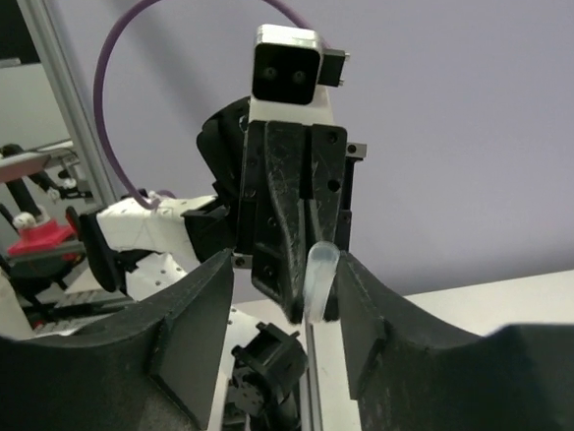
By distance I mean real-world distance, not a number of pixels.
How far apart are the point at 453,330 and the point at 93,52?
0.69 meters

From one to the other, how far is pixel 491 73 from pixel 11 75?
2172mm

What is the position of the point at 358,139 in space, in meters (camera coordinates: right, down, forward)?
(0.123, -0.132, 0.664)

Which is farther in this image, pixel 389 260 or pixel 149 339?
pixel 389 260

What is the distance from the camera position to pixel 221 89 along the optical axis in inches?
24.55

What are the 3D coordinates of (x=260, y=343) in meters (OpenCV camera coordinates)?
(-0.031, 0.154, 0.466)

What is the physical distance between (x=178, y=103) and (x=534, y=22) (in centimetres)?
58.0

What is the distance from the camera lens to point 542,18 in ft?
1.90

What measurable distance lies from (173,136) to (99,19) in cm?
20.3

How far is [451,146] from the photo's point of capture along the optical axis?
2.195ft

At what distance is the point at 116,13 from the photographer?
586mm

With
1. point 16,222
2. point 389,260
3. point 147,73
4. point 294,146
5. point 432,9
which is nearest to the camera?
point 294,146

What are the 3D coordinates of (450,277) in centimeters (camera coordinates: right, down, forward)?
(33.3, 12.5, 77.5)

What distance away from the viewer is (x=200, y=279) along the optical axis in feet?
0.36

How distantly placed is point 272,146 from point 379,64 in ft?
1.50

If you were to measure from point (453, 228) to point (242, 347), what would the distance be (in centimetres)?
48.5

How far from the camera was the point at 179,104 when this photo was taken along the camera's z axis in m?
0.64

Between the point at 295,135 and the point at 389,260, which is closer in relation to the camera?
the point at 295,135

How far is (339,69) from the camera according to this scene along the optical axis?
24.9 centimetres

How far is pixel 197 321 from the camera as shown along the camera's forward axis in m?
0.10

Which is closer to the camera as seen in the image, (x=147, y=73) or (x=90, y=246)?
(x=90, y=246)

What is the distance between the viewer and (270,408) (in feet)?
1.51

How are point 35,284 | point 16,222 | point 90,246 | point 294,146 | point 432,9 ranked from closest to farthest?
point 294,146 < point 90,246 < point 432,9 < point 16,222 < point 35,284
